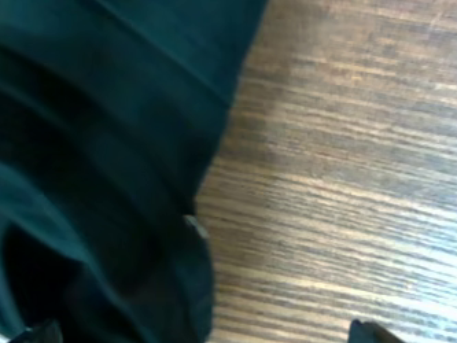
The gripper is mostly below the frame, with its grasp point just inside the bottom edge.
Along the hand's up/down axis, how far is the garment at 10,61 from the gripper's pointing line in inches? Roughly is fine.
up: 2 inches
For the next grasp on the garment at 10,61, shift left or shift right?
left
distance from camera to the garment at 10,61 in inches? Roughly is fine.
5 inches
